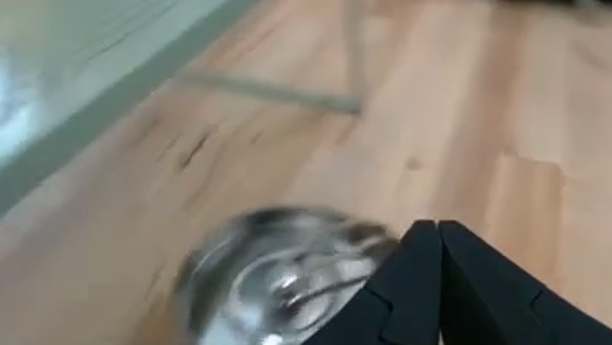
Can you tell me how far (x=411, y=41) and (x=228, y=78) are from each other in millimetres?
176

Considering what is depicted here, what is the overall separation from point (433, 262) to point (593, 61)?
1.515 feet

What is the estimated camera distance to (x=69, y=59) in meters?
0.193

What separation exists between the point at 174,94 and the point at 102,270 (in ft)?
0.604

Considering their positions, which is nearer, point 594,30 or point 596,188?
point 596,188

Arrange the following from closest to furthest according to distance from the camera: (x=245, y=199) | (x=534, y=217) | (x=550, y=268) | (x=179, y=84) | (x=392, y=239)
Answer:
(x=392, y=239) → (x=550, y=268) → (x=534, y=217) → (x=245, y=199) → (x=179, y=84)

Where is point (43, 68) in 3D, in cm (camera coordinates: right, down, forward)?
(-8.6, -3.5, 19.0)

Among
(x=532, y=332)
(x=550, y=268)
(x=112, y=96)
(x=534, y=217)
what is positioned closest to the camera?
(x=532, y=332)

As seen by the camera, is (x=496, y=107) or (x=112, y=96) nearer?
(x=112, y=96)

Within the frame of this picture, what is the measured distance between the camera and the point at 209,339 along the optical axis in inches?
6.96

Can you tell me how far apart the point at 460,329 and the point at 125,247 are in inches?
11.24

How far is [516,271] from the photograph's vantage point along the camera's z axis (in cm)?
7.7

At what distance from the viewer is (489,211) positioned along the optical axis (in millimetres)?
327

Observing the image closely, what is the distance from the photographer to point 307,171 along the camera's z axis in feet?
1.220

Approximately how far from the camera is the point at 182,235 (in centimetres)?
33.7

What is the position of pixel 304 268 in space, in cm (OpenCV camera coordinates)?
(0.0, 3.5, 19.9)

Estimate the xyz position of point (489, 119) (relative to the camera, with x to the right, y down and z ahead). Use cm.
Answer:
(14.5, -4.2, 40.2)

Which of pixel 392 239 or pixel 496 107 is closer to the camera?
pixel 392 239

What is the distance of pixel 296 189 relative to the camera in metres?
0.359

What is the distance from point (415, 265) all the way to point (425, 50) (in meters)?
0.443

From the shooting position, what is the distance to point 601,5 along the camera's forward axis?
1.780ft

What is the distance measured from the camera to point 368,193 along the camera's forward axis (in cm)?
35.0

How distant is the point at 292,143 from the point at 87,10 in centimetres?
19.4
